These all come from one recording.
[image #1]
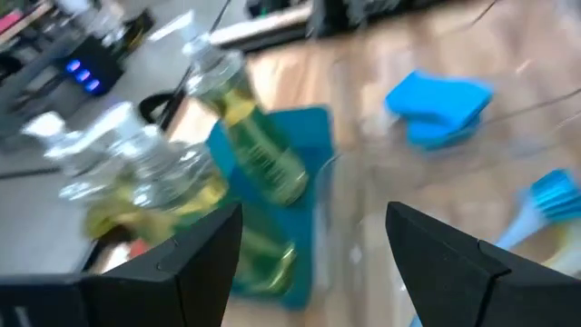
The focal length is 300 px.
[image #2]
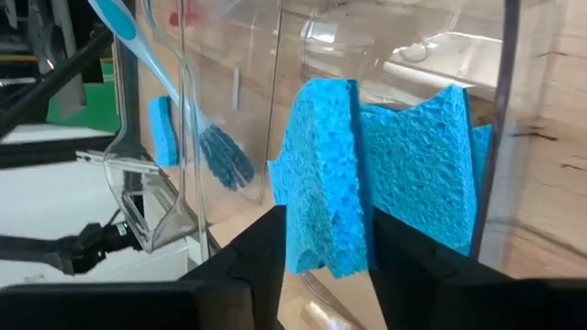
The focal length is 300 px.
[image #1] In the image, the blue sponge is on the right.
